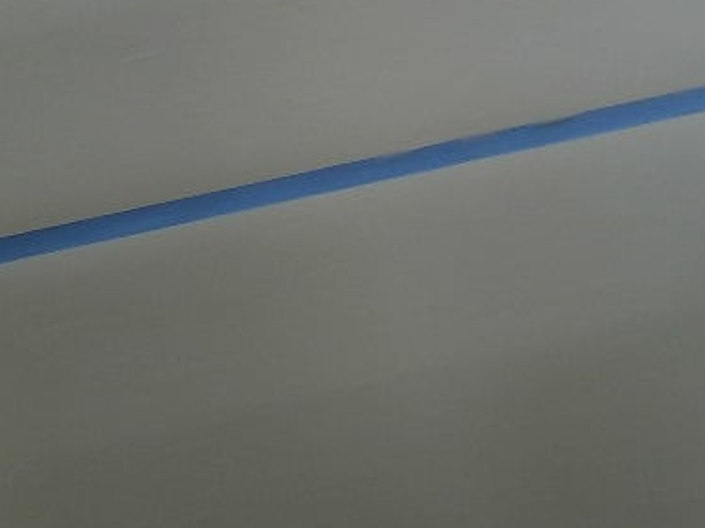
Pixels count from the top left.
* **the spot at pixel <685, 363> depth (from camera):** 33.5 cm
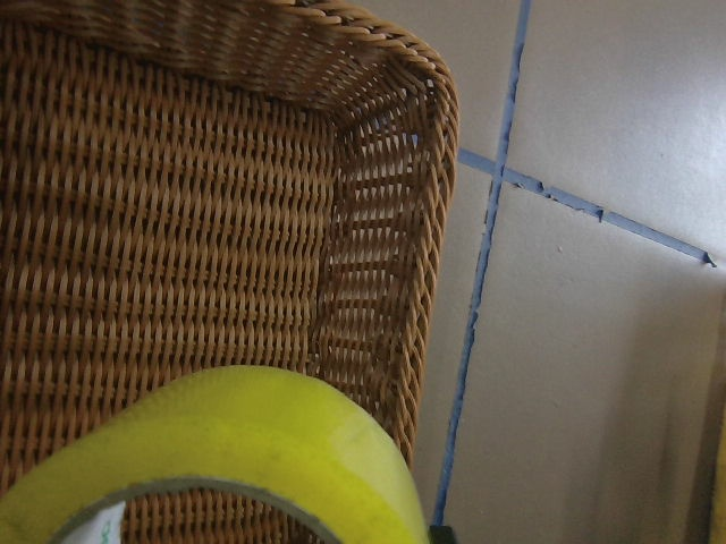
* **the spot at pixel <238, 210> depth (from camera):** 27.8 cm
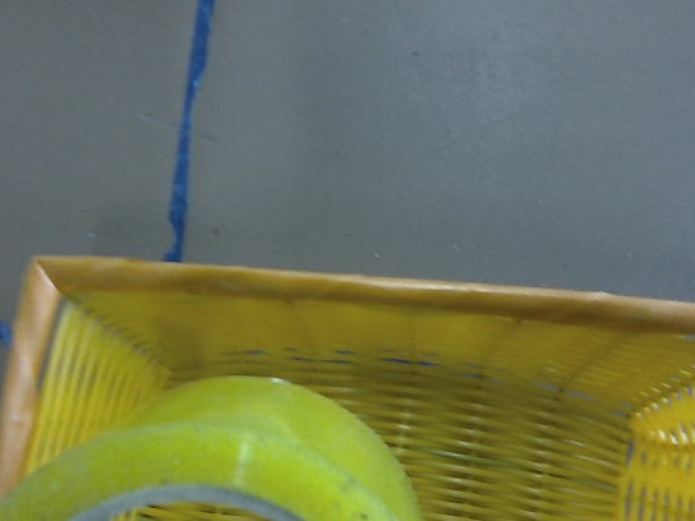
* **the spot at pixel <626, 494> depth (from camera):** 24.7 cm
